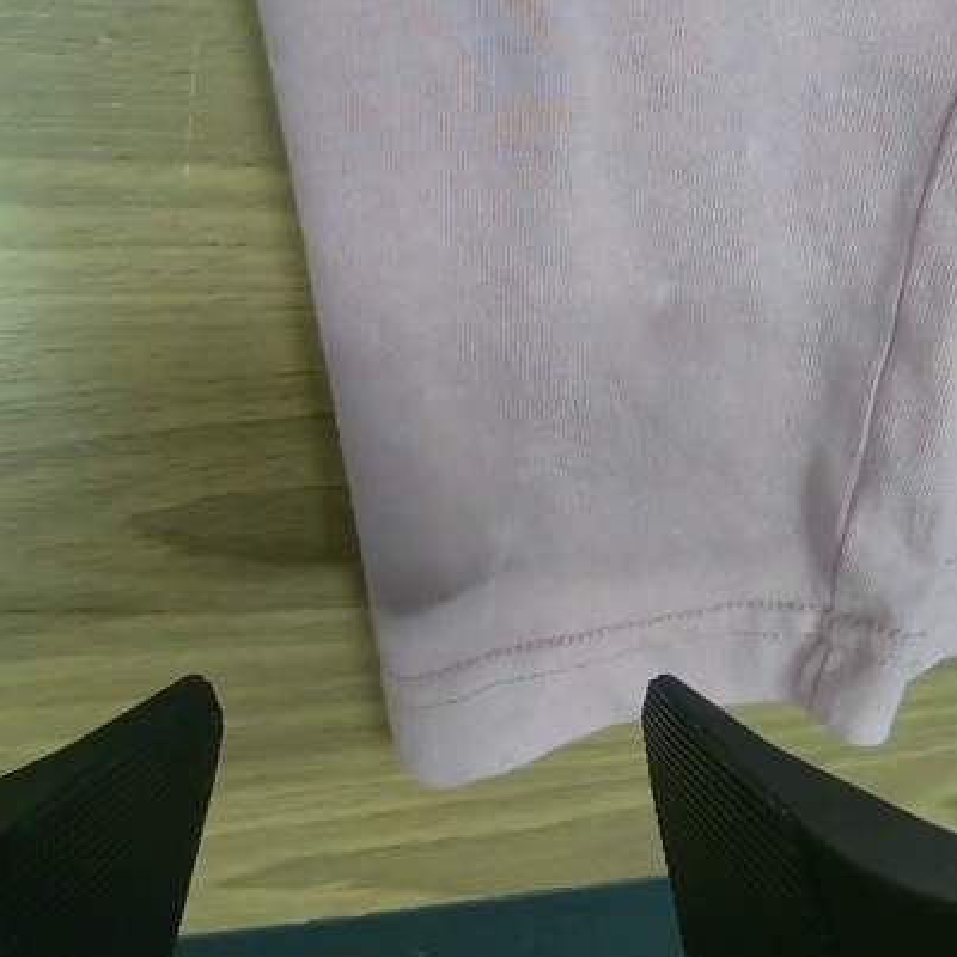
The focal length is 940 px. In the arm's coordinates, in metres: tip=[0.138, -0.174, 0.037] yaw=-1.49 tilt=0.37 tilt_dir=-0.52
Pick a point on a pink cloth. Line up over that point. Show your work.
Pink cloth: at (773, 338)
Going straight down, the gripper lands at: (400, 596)
Gap right in the image: about 0.068 m
Gap up in the image: about 0.042 m
Image right, in the arm's axes = (cos(yaw), sin(yaw)) = (cos(-1.49), sin(-1.49)) = (0.081, -0.997)
Image up, in the arm's axes = (-sin(yaw), cos(yaw)) = (0.997, 0.081)
Move = gap right * image right + gap up * image up = 0.068 * (0.081, -0.997) + 0.042 * (0.997, 0.081) = (0.047, -0.064) m
New position = tip + move = (0.138, -0.174) + (0.047, -0.064) = (0.185, -0.238) m
Distance to move = sqrt(0.047^2 + (-0.064)^2) = 0.079 m
Lined up before moving (within 0.02 m)? 0.079 >= 0.02, so no
